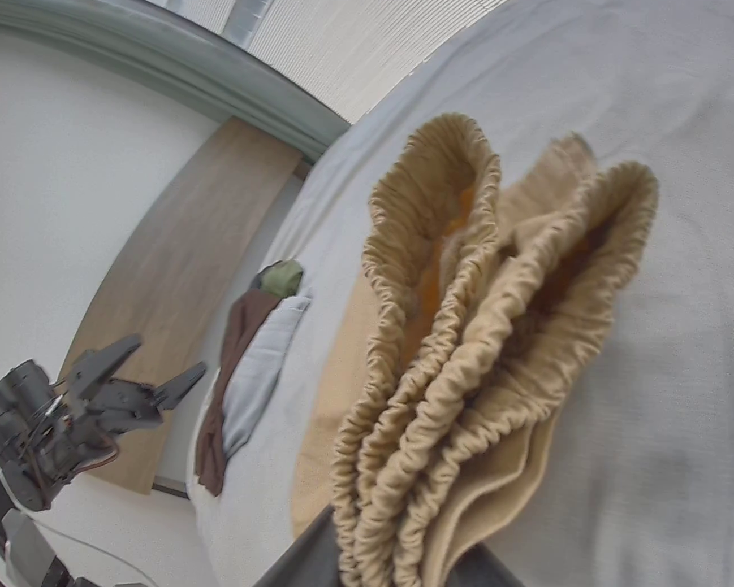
<question>Tell me the distance from the viewpoint to the spot at pixel <578, 396>. Use a full sentence.</question>
<answer>The distance from the camera to the spot at pixel <578, 396> is 0.099 m.</answer>
<question>Give me the difference in range between the spot at pixel <142, 181> and the spot at pixel <557, 492>, the first being farther. Use a full sentence.</question>
<answer>Taking the spot at pixel <557, 492> as the reference, the spot at pixel <142, 181> is farther away by 0.912 m.</answer>
<question>Need to know if the spot at pixel <255, 314> is further from the camera than the spot at pixel <170, 438>.</question>
<answer>no</answer>
